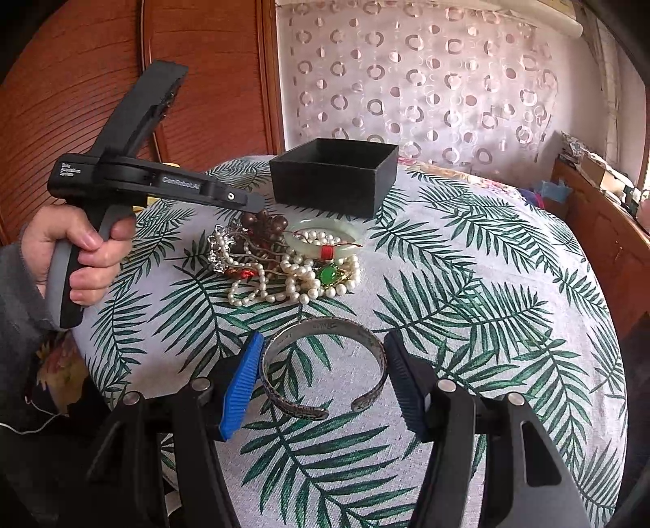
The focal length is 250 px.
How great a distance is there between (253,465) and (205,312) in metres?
0.121

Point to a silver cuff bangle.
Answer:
(322, 365)

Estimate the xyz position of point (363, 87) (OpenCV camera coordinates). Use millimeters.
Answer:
(334, -1556, 1642)

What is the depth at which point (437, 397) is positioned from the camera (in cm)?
6.7

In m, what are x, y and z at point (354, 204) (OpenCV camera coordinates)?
(0.033, -0.074, 0.260)

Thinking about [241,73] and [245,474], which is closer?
[245,474]

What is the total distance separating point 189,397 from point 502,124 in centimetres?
226.8

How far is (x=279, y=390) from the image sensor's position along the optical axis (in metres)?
0.134

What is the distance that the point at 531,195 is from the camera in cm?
100.9

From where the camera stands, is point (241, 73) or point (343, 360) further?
point (241, 73)

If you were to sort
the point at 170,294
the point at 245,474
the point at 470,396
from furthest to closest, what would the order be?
the point at 170,294 → the point at 245,474 → the point at 470,396

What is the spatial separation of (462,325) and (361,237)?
125 mm

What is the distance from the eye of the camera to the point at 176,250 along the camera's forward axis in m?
0.246

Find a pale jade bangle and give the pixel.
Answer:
(320, 243)

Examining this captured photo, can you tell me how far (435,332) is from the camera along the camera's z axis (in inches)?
6.16

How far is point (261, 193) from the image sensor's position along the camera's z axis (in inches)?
13.29

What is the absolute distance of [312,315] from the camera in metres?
0.174

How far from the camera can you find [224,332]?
0.543ft
